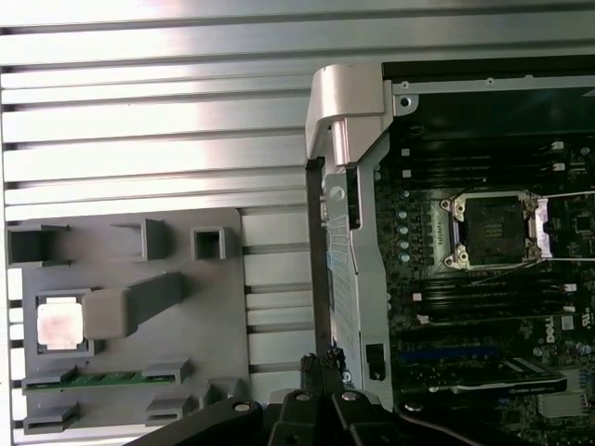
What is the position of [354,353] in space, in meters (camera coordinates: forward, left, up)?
(0.221, -0.035, -0.075)

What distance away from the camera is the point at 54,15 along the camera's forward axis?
1.230 feet

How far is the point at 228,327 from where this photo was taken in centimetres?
36.5

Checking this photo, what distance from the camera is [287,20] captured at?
37.8cm

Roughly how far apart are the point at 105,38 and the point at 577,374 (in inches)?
22.74

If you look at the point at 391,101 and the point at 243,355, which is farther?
the point at 243,355

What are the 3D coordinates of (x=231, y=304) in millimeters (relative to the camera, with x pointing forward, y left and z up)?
(366, 65, -76)

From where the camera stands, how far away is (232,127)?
14.76 inches

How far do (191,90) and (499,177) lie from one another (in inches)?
12.58

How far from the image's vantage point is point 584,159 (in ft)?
1.191

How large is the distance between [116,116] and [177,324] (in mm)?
220

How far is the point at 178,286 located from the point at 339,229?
19.0cm

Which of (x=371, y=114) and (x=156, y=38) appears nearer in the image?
(x=371, y=114)

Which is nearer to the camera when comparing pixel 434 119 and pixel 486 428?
pixel 486 428

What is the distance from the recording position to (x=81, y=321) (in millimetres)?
346

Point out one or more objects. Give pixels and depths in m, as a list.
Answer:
- dark metal-framed socket [498, 228]: 0.356 m
- cpu [60, 324]: 0.345 m
- green memory stick [92, 379]: 0.344 m

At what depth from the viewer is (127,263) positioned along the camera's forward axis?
364 millimetres

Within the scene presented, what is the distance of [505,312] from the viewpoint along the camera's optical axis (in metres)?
0.345
